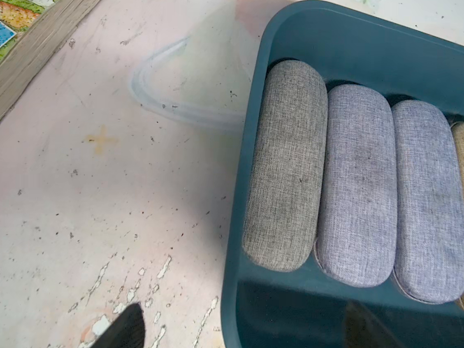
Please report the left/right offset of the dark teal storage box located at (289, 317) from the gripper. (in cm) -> Something like 3.5 centimeters to the right.
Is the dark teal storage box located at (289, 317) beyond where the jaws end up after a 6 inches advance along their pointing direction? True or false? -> False
